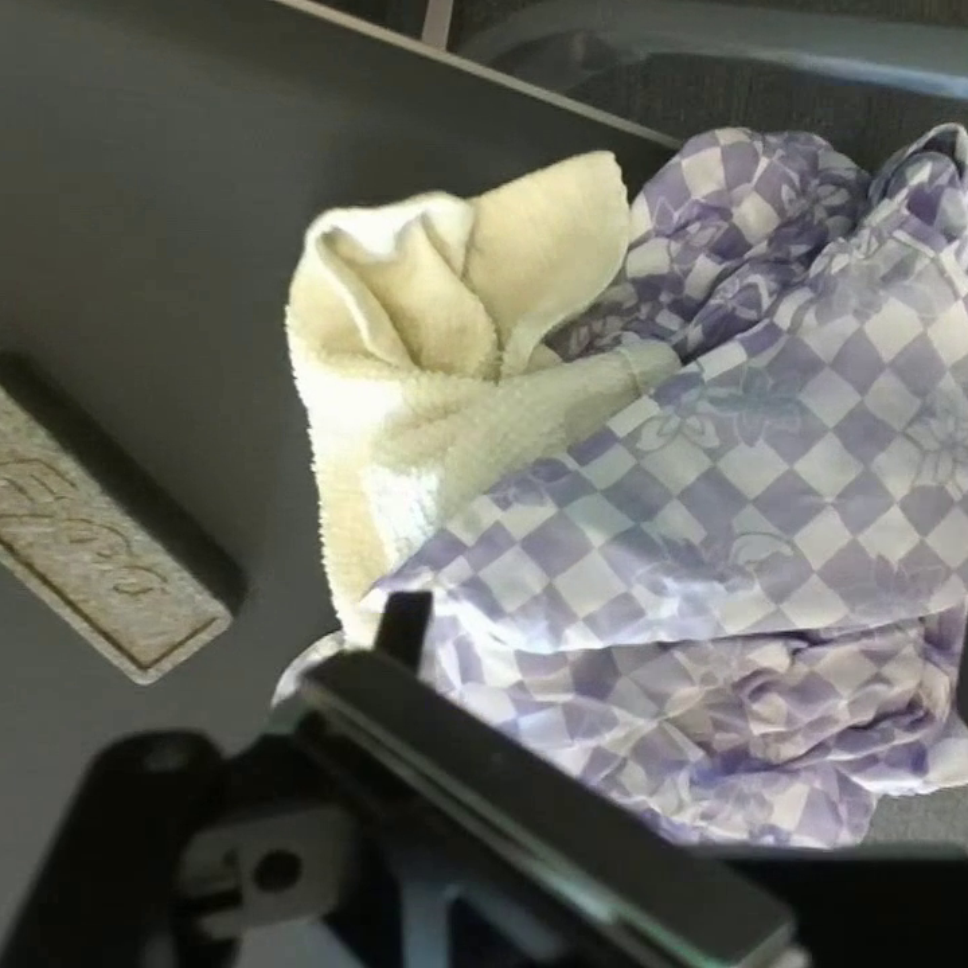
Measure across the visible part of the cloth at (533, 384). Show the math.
Actual size ≈ 12.3 cm
Endpoints: (311, 434), (672, 354)
Apparent size = √((672 − 311)² + (434 − 354)²) = 370 px
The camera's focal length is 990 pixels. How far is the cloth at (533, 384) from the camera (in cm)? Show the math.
Distance from the camera = focal length × actual size ÷ apparent size = 990 × 12.3 ÷ 370 = 32.9 cm
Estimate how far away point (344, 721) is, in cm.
10.8
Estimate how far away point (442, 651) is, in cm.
27.5
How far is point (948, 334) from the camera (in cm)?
28.3
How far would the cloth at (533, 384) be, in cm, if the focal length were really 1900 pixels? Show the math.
Distance from the camera = focal length × actual size ÷ apparent size = 1900 × 12.3 ÷ 370 = 63.2 cm
